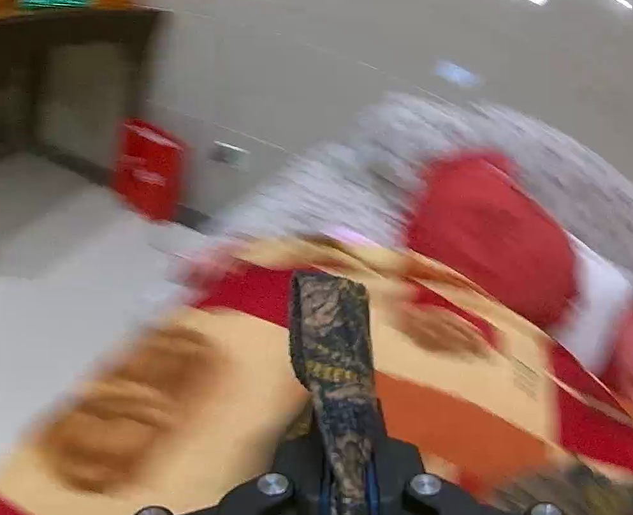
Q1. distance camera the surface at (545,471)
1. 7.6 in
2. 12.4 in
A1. 2

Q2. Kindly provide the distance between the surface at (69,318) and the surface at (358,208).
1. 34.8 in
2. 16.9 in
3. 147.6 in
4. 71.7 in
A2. 1

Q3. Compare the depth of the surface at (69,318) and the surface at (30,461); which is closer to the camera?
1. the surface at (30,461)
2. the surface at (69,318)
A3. 1

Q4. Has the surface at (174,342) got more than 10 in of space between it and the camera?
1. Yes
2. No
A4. 1

